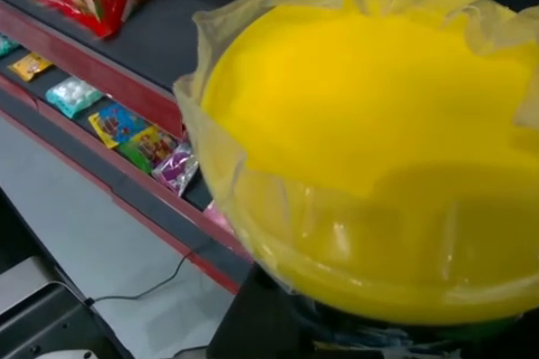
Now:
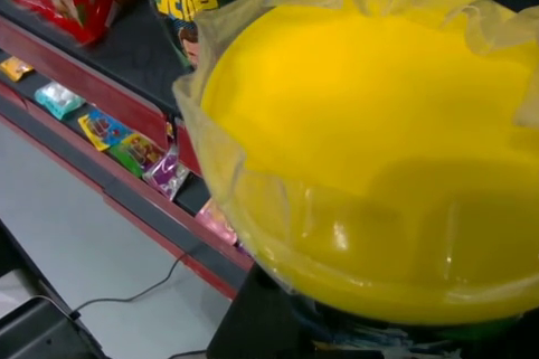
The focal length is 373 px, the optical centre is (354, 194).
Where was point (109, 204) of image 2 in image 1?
[116, 203]
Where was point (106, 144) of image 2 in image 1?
[116, 142]
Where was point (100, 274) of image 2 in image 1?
[107, 272]
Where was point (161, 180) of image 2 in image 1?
[170, 176]
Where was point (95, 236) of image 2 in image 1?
[102, 235]
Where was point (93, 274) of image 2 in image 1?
[100, 272]
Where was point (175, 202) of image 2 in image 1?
[183, 198]
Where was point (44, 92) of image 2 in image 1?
[55, 91]
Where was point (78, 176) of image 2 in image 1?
[86, 175]
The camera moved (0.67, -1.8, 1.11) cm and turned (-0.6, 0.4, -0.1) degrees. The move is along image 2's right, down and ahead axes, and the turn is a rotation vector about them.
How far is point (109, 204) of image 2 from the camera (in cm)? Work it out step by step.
In image 1: (116, 203)
Lens distortion: small
Without the rotation = (116, 203) rotated by (0.6, -0.4, 0.1) degrees = (112, 199)
Disparity in y = 199 − 204 = -5 px, too small to triangulate
Estimated depth ≈ 129.0 cm
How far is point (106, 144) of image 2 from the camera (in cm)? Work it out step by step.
In image 1: (116, 142)
Lens distortion: small
Without the rotation = (116, 142) rotated by (0.6, -0.4, 0.1) degrees = (112, 137)
Disparity in y = 137 − 144 = -7 px, too small to triangulate
Estimated depth ≈ 84.8 cm
